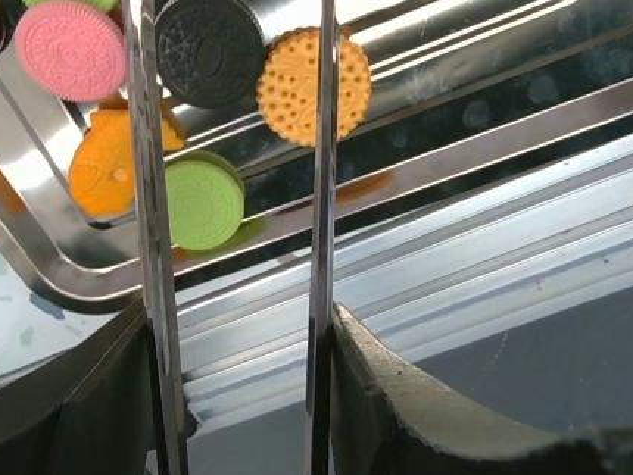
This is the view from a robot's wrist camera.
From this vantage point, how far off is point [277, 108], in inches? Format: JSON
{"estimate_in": 9.4}
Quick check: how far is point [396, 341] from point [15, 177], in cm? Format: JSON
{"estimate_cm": 21.4}
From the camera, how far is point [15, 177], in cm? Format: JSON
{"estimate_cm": 25.6}
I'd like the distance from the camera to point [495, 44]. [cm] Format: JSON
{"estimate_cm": 24.5}
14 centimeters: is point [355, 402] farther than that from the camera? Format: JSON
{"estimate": false}
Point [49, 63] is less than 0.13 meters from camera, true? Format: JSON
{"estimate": false}
